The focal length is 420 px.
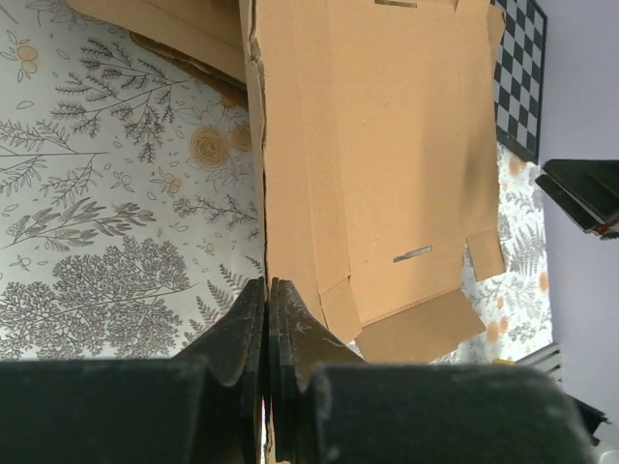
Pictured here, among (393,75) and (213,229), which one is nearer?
(213,229)

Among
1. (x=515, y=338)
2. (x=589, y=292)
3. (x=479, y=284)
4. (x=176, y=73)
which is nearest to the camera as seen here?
(x=176, y=73)

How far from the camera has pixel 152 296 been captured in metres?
0.341

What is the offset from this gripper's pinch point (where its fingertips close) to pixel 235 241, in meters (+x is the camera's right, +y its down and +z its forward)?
(-0.059, -0.012, 0.248)

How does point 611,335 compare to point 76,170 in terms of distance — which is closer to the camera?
point 76,170

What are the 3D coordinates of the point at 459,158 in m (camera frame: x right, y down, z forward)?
(0.170, -0.084, 0.487)

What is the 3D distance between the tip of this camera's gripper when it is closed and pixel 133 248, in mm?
227

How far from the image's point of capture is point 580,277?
83.0cm

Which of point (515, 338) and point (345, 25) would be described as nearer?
point (345, 25)

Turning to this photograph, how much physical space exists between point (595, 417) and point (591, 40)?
661 millimetres

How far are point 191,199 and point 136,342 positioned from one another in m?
0.131

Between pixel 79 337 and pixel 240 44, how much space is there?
0.980 feet

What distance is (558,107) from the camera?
849 millimetres

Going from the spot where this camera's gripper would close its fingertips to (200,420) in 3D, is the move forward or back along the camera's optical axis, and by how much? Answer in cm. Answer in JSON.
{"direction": "back", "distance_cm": 11.5}

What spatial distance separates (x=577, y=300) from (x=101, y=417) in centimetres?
97.4

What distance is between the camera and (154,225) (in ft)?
1.132

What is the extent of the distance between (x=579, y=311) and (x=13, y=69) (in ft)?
3.146

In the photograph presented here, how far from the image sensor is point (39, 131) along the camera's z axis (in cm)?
29.2

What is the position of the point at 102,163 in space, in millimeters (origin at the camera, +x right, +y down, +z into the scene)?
(-166, -55, 320)

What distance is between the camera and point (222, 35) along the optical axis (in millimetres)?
386

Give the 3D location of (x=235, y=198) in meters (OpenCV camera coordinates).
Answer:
(-0.072, -0.032, 0.399)

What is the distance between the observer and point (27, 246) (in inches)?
11.17

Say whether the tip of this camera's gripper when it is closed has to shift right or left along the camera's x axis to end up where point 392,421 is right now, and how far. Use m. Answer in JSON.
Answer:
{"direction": "right", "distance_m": 0.019}

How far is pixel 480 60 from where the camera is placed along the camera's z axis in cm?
49.4

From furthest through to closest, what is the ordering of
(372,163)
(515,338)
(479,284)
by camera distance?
(515,338) > (479,284) > (372,163)

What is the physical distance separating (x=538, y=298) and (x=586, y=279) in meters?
0.099

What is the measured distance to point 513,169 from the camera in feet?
2.552
